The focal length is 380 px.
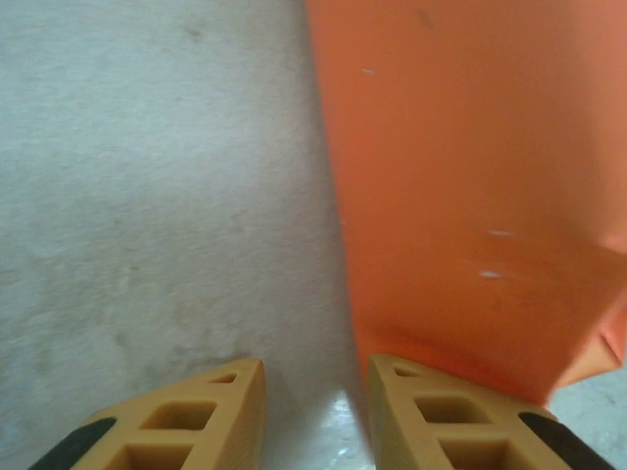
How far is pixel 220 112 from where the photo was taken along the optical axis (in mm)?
94

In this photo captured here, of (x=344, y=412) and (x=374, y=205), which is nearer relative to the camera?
(x=374, y=205)

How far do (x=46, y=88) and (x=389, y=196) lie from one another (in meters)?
0.08

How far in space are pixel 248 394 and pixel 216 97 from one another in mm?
69

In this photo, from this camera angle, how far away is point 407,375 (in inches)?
3.17

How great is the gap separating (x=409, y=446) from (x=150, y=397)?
0.05 m

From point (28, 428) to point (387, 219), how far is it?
0.283 ft

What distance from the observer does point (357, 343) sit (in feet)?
0.32

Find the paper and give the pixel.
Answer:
(470,196)

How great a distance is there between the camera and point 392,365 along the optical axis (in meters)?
0.08

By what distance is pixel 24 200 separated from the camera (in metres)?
0.08

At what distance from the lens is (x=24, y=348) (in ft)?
0.26

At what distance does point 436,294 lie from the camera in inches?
3.08

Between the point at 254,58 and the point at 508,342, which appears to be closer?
the point at 508,342

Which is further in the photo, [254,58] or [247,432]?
[254,58]

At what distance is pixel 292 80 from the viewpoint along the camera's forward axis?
101 millimetres

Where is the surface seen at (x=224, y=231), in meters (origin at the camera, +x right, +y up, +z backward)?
(-0.021, 0.000, -0.094)

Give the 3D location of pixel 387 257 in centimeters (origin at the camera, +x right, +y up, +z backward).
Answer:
(1.7, -0.5, -8.2)
